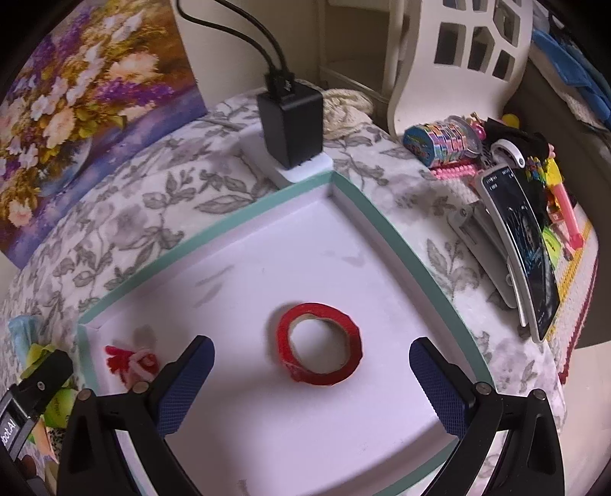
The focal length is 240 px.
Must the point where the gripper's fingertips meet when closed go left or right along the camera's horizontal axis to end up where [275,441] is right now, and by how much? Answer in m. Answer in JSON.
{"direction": "left", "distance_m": 0.025}

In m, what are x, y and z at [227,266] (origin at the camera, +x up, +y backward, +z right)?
(0.002, -0.184, -0.067)

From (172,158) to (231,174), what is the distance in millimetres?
118

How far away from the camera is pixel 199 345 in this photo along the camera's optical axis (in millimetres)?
91

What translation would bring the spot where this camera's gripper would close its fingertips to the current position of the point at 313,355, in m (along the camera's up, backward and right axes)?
(-0.023, -0.025, 0.002)

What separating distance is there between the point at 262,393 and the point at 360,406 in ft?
0.222

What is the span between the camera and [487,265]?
17.0cm

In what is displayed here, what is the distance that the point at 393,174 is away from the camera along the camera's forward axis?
0.727 feet

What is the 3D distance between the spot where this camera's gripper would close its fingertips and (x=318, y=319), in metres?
0.034

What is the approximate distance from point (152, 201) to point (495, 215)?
1.135 ft

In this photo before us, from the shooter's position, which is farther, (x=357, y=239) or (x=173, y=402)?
(x=357, y=239)

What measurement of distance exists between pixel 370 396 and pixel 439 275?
0.364ft

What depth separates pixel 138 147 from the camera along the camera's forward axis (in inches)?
10.73

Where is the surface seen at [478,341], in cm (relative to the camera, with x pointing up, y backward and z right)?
(-6.0, -15.0, 13.9)

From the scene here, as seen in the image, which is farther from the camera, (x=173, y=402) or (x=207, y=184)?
(x=207, y=184)

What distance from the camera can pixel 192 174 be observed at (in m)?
0.236

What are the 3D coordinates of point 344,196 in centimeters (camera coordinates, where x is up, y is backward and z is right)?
(6.2, -19.3, 3.0)

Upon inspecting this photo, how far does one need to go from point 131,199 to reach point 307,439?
1.068 feet

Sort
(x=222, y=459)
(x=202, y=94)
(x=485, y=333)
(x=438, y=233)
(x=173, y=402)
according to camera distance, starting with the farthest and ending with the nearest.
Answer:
(x=202, y=94) > (x=438, y=233) > (x=485, y=333) > (x=222, y=459) > (x=173, y=402)

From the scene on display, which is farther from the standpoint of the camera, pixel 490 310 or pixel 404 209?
pixel 404 209

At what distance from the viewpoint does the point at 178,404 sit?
0.218ft

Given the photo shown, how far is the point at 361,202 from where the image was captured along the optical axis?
7.04 inches

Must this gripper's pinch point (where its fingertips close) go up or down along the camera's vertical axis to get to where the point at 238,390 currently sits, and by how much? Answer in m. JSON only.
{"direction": "down", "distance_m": 0.050}

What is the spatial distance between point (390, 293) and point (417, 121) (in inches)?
9.64

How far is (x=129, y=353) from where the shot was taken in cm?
14.1

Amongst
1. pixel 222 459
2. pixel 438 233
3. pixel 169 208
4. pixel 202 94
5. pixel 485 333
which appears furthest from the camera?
pixel 202 94

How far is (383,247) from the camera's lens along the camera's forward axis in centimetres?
17.7
